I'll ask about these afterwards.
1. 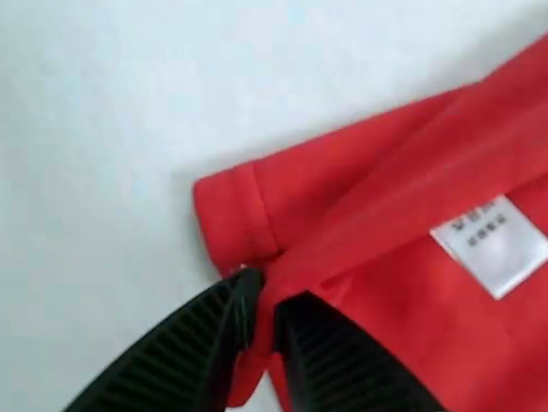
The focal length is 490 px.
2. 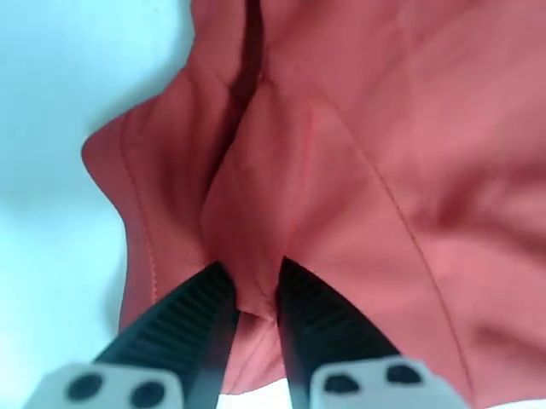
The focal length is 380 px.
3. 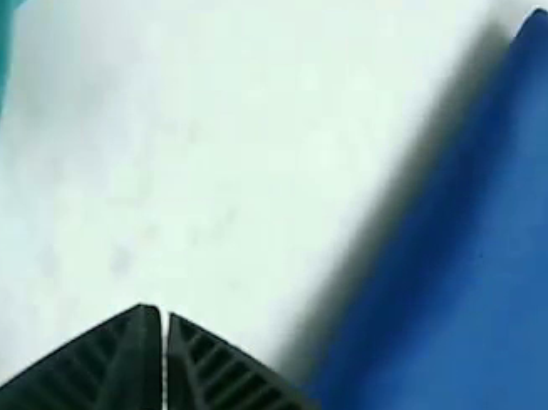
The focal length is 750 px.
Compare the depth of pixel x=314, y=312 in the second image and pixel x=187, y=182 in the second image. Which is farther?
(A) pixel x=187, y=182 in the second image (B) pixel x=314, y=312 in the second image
A
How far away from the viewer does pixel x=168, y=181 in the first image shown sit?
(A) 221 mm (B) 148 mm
B
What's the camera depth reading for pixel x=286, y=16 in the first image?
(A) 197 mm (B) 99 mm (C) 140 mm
C
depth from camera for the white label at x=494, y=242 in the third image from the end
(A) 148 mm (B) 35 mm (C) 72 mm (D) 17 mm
A
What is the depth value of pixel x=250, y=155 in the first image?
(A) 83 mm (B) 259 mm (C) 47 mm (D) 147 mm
D
